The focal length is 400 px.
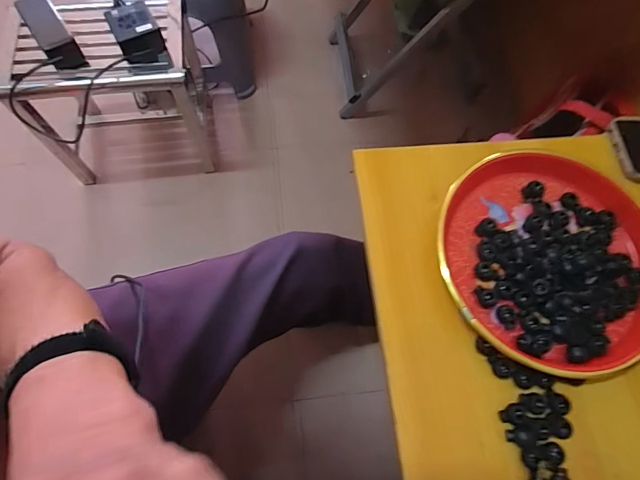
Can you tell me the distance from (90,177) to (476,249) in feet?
2.84

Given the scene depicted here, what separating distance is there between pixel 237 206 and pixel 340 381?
44.8 centimetres

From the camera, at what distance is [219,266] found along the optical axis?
54.6cm

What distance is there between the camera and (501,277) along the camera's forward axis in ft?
1.24

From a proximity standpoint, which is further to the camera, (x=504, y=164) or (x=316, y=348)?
(x=316, y=348)

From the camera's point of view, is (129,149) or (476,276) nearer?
(476,276)

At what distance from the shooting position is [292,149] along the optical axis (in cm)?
98.4

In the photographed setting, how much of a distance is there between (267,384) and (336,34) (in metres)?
0.89

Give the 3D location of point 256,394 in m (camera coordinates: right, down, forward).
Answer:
(-0.126, 0.308, 0.796)

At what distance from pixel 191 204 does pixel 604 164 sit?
769 mm

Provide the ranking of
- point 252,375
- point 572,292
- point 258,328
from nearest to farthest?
1. point 572,292
2. point 258,328
3. point 252,375

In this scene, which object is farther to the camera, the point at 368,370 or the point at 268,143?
the point at 268,143

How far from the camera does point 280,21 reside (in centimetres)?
109.6

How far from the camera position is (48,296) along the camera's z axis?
266mm

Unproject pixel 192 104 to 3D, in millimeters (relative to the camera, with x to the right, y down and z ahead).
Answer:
(-325, -347, 1018)

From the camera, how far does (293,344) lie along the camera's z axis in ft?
2.71

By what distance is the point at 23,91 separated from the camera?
0.66 metres

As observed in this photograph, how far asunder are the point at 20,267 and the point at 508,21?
3.292ft

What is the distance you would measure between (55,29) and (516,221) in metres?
0.78

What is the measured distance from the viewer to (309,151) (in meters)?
0.98

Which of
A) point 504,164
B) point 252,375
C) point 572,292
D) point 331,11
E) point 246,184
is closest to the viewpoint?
point 572,292

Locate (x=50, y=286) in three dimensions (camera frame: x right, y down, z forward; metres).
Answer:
(-0.186, 0.032, 0.275)

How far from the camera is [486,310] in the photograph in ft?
1.23
